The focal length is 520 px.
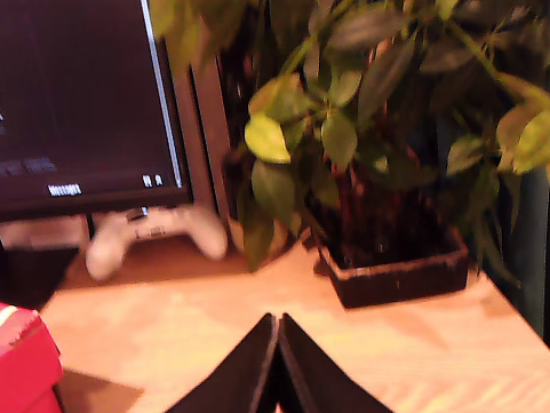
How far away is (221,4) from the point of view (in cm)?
47.0

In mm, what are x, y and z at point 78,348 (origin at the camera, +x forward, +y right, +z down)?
(475, -181, 131)

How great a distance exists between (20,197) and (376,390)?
0.35 meters

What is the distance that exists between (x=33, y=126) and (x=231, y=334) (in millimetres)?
248

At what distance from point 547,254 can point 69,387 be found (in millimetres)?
580

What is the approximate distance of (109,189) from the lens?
1.508ft

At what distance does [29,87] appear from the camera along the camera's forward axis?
1.409 ft

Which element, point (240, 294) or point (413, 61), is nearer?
point (413, 61)

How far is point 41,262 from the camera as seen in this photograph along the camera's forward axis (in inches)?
24.32

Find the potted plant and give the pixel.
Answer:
[376,125]

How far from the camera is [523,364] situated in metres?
0.40

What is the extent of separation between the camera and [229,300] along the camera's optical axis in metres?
0.52

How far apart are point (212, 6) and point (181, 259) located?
0.28 meters

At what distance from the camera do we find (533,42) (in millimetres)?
383

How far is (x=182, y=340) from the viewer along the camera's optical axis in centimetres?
46.8

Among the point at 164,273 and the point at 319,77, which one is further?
the point at 164,273

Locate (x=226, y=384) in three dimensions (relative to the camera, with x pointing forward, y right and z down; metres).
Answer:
(0.092, -0.009, 0.032)
